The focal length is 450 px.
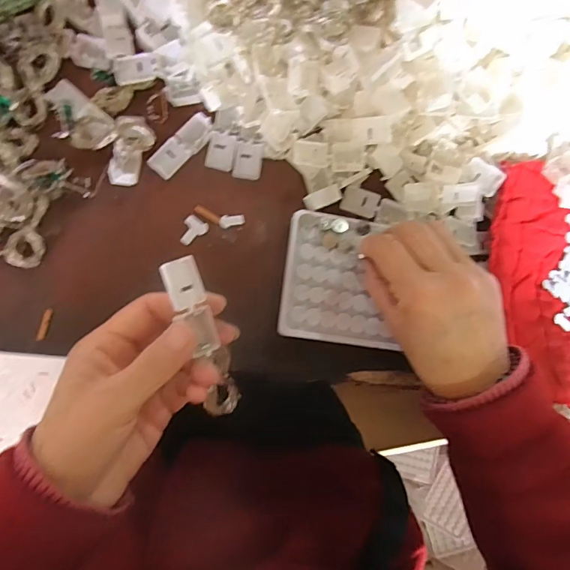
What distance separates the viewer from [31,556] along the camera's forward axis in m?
0.23

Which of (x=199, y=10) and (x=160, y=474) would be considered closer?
(x=199, y=10)

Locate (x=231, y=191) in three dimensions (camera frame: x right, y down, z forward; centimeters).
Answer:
(-4.2, -7.3, 35.4)

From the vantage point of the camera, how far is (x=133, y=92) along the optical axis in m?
0.34

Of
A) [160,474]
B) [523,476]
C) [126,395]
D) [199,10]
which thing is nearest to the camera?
[126,395]

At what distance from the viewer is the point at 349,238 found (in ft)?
1.13

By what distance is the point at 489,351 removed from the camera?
278mm

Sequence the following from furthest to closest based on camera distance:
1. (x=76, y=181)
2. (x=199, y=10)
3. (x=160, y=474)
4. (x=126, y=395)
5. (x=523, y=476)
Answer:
(x=160, y=474)
(x=76, y=181)
(x=199, y=10)
(x=523, y=476)
(x=126, y=395)

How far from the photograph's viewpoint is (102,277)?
333mm

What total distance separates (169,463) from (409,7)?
1.307 feet

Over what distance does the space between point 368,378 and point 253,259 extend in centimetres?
12.9

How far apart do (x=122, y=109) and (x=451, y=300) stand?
275 millimetres

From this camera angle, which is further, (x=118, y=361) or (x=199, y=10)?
(x=199, y=10)

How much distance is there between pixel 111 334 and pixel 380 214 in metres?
0.22

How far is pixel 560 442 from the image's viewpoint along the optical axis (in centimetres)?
26.0

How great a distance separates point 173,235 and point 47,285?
0.10 meters

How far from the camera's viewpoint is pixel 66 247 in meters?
0.33

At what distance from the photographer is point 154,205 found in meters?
0.34

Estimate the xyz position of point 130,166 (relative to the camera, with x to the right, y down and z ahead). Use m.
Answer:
(-0.115, -0.088, 0.338)

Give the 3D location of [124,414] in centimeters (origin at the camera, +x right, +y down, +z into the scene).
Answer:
(-8.3, 6.7, 23.3)

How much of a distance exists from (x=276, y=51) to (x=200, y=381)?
24.1cm

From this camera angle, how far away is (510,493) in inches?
10.54

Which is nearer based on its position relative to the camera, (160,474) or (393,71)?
(393,71)
